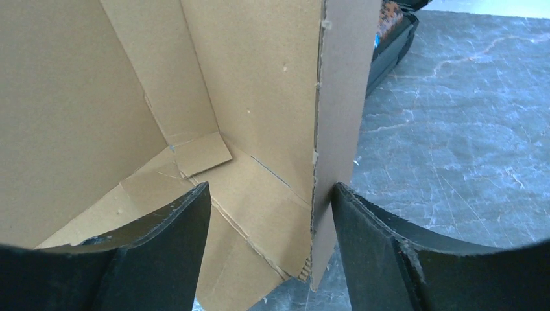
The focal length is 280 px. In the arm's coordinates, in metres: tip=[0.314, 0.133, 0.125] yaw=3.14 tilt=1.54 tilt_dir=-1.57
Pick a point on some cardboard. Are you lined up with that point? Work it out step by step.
Cardboard: at (170, 94)
Going straight down, the gripper lands at: (282, 255)
Offset right in the picture ≈ -0.100 m
Offset up in the picture ≈ 0.133 m
Picture right, in the arm's axes = (cos(yaw), sin(yaw)) = (cos(3.14), sin(3.14)) = (-1.000, 0.002)
Picture up, in the arm's axes = (-sin(yaw), cos(yaw)) = (-0.002, -1.000)
Move = offset right × picture right + offset up × picture up = -0.100 × (-1.000, 0.002) + 0.133 × (-0.002, -1.000) = (0.100, -0.133) m
Target = tip + move = (0.314, 0.133) + (0.100, -0.133) = (0.414, 0.000) m
Distance to move = √(0.100² + (-0.133)²) = 0.166 m
Lined up (within 0.02 m)? 0.166 ≥ 0.02, so no
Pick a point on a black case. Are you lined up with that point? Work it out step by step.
Black case: at (392, 48)
Going straight down, the gripper lands at: (282, 255)
Offset right in the picture ≈ 0.137 m
Offset up in the picture ≈ 0.223 m
Picture right, in the arm's axes = (cos(yaw), sin(yaw)) = (cos(3.14), sin(3.14)) = (-1.000, 0.002)
Picture up, in the arm's axes = (-sin(yaw), cos(yaw)) = (-0.002, -1.000)
Move = offset right × picture right + offset up × picture up = 0.137 × (-1.000, 0.002) + 0.223 × (-0.002, -1.000) = (-0.137, -0.223) m
Target = tip + move = (0.314, 0.133) + (-0.137, -0.223) = (0.177, -0.090) m
Distance to move = √((-0.137)² + (-0.223)²) = 0.262 m
Lined up (within 0.02 m)? 0.262 ≥ 0.02, so no
